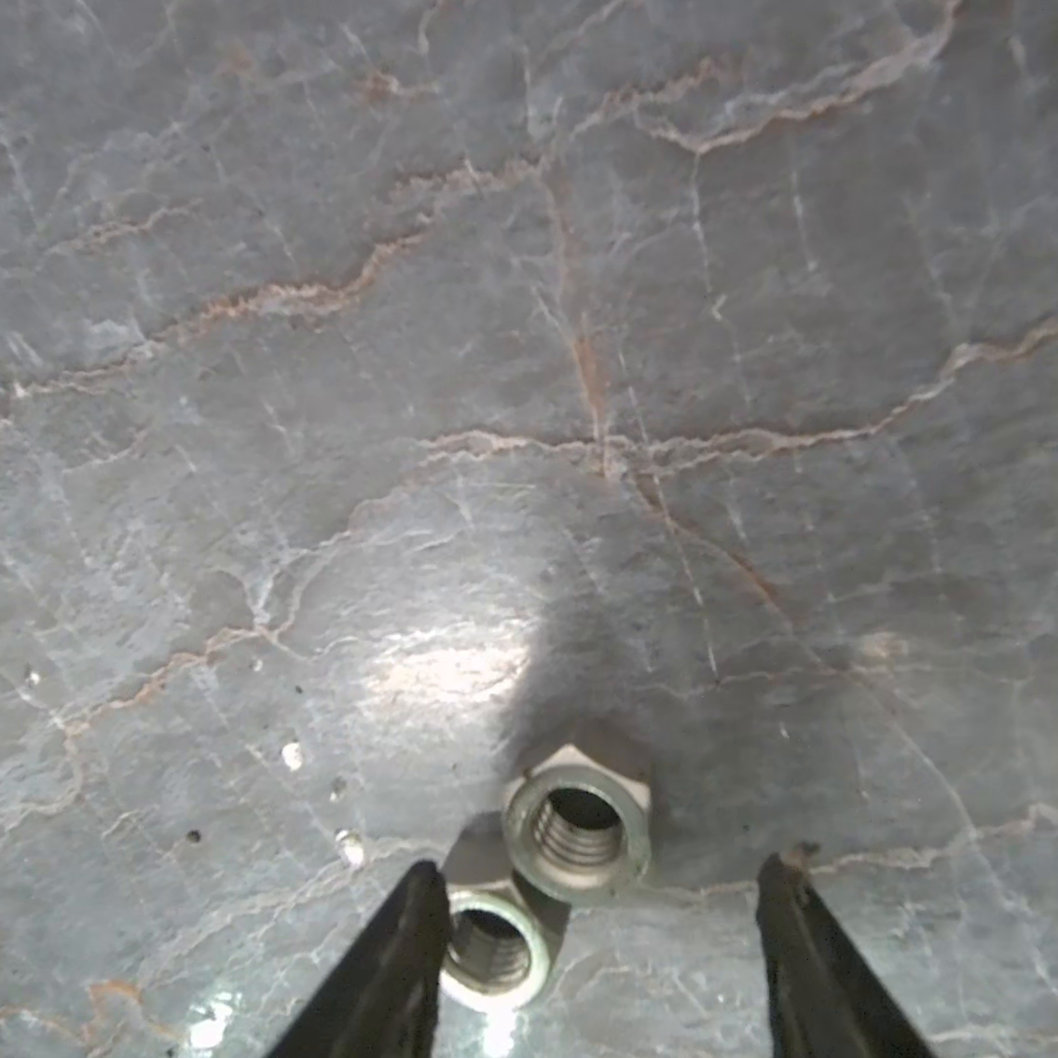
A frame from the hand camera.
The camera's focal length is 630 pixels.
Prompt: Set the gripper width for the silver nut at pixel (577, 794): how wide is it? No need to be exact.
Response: approx. 24 millimeters

